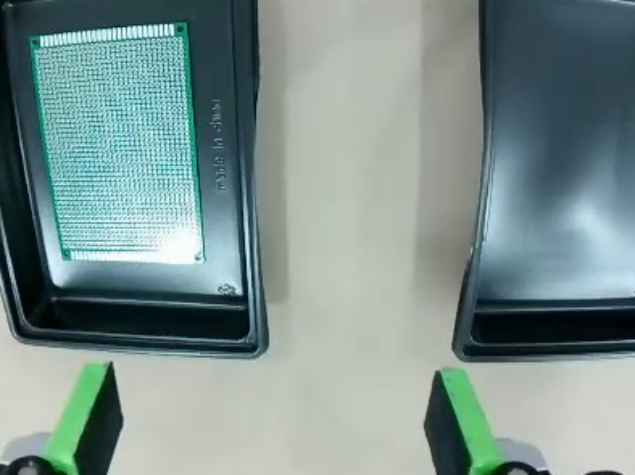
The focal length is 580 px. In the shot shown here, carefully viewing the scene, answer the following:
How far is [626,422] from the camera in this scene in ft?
1.083

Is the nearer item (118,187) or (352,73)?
(352,73)

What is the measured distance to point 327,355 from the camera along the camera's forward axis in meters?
0.311

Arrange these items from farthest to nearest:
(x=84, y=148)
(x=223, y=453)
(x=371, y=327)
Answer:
1. (x=223, y=453)
2. (x=371, y=327)
3. (x=84, y=148)

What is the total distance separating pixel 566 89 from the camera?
24.8cm

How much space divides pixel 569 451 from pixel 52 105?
1.222 ft

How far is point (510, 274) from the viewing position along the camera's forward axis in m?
0.287

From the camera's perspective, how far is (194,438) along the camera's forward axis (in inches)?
13.39

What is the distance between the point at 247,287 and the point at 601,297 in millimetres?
193

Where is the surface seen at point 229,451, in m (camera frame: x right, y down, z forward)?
(-0.053, 0.135, 0.343)

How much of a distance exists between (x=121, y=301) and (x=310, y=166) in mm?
128

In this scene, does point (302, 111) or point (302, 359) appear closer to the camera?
point (302, 111)

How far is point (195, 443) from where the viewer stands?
1.121ft

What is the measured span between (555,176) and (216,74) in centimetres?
16.9

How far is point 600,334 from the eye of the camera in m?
0.277

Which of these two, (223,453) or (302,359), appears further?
(223,453)

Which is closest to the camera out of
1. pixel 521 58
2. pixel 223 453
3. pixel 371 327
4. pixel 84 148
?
pixel 521 58

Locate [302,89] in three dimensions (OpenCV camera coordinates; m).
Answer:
(-0.006, -0.067, 0.255)

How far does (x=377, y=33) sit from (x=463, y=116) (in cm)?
5.5

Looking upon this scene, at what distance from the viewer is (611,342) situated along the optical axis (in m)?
0.271

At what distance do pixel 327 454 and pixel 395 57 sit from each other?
23.7 cm

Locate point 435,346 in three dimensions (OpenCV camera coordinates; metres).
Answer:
(0.065, 0.060, 0.307)

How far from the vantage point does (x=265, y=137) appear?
0.264 metres
